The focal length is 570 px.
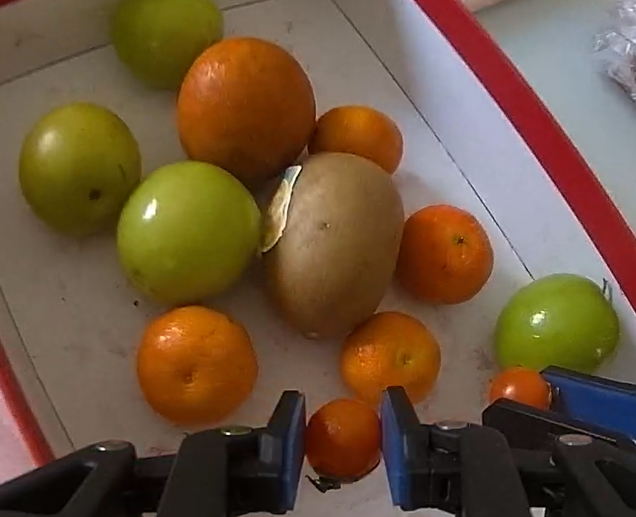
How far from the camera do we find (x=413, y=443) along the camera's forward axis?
0.332 ft

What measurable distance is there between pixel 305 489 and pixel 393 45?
21.2 cm

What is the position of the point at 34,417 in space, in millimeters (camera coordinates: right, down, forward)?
(-76, 42, 135)

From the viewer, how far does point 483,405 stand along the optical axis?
0.763ft

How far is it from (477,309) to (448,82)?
0.107 meters

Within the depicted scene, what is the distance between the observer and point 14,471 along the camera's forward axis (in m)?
0.174

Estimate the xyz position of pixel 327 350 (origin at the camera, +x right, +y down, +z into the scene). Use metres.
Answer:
(0.003, 0.036, 0.220)

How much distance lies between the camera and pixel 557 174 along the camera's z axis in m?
0.224

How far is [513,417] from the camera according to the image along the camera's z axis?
0.548 feet

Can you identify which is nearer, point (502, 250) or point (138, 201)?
point (138, 201)

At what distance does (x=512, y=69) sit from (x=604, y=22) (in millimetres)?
283

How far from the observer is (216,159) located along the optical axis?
0.204 meters

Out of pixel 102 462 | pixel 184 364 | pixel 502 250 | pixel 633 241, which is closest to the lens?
pixel 102 462

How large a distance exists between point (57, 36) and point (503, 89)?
198 mm

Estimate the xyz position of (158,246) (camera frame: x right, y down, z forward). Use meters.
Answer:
(-0.051, -0.004, 0.180)

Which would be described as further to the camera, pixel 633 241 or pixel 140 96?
pixel 140 96

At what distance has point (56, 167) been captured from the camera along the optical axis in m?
0.181

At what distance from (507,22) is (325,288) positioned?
0.284 metres

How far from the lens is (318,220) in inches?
7.58

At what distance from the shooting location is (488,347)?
242 mm

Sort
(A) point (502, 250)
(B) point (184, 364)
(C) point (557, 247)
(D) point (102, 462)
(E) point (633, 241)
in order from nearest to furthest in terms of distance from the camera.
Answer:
(D) point (102, 462) → (B) point (184, 364) → (E) point (633, 241) → (C) point (557, 247) → (A) point (502, 250)

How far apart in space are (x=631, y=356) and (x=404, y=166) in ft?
0.453

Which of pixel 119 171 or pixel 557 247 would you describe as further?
pixel 557 247
